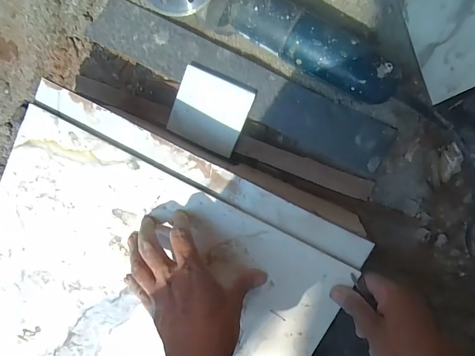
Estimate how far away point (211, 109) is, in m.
0.428
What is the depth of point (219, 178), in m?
0.382
